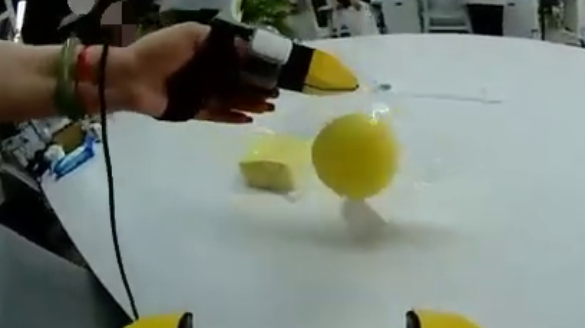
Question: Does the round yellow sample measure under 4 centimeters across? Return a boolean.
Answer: False

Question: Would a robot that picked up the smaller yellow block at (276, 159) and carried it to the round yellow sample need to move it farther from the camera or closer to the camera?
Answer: Closer

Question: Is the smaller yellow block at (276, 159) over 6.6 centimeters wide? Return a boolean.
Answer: True

